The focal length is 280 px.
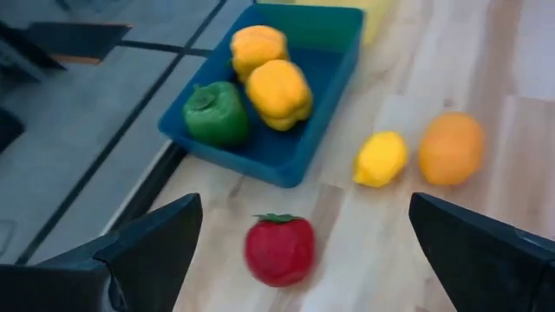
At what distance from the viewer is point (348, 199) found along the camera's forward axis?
30.7 cm

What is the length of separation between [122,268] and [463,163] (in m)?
0.270

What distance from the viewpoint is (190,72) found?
1901 millimetres

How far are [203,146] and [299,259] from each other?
0.523ft

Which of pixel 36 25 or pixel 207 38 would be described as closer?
pixel 207 38

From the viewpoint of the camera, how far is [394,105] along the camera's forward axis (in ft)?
1.167

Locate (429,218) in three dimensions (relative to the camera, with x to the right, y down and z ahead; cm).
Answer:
(5.1, 2.0, 9.4)

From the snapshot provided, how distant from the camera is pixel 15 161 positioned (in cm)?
187.0

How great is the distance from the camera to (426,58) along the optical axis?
0.382m

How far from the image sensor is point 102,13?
2705 mm

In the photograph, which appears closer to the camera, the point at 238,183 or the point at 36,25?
the point at 238,183

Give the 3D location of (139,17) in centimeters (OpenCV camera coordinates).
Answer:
(-126.2, -126.5, 248.9)

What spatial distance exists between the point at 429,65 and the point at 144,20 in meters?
2.721

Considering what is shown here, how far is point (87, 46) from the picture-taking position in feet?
8.029

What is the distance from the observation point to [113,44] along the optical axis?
7.729 ft

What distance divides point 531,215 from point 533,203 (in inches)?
0.52

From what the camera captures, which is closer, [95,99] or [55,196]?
[55,196]

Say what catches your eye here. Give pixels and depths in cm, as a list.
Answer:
- red berry (279,250): 23.5 cm
